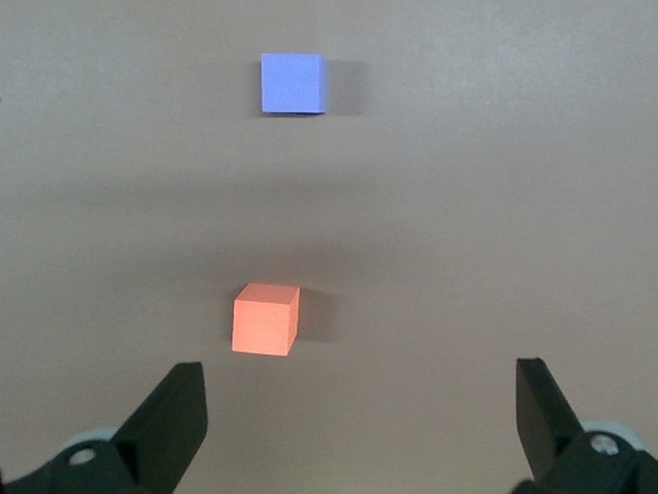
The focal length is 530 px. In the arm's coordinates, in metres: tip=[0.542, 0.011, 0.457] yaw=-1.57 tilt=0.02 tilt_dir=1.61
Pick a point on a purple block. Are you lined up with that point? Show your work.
Purple block: pixel (293, 84)
Spot straight below the gripper: (392, 183)
Offset right in the picture ~ -0.097 m
Offset up in the picture ~ 0.110 m
Picture right, in the arm's axes = (cos(yaw), sin(yaw)) = (cos(-1.57), sin(-1.57)) = (0.001, -1.000)
Picture up, in the arm's axes = (-sin(yaw), cos(yaw)) = (1.000, 0.001)
Move = offset right * picture right + offset up * picture up = -0.097 * (0.001, -1.000) + 0.110 * (1.000, 0.001) = (0.110, 0.097) m
New position = tip + move = (0.542, 0.011) + (0.110, 0.097) = (0.652, 0.108) m
Length of the move = sqrt(0.110**2 + 0.097**2) = 0.147 m
Lined up (within 0.02 m)? 0.147 >= 0.02, so no
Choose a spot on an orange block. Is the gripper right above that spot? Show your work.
Orange block: pixel (266, 319)
Spot straight below the gripper: (392, 183)
Offset right in the picture ~ -0.137 m
Offset up in the picture ~ -0.141 m
Picture right, in the arm's axes = (cos(yaw), sin(yaw)) = (cos(-1.57), sin(-1.57)) = (0.001, -1.000)
Picture up, in the arm's axes = (-sin(yaw), cos(yaw)) = (1.000, 0.001)
Move = offset right * picture right + offset up * picture up = -0.137 * (0.001, -1.000) + (-0.141) * (1.000, 0.001) = (-0.141, 0.137) m
New position = tip + move = (0.542, 0.011) + (-0.141, 0.137) = (0.401, 0.148) m
Length of the move = sqrt((-0.141)**2 + 0.137**2) = 0.197 m
Lined up (within 0.02 m)? 0.197 >= 0.02, so no
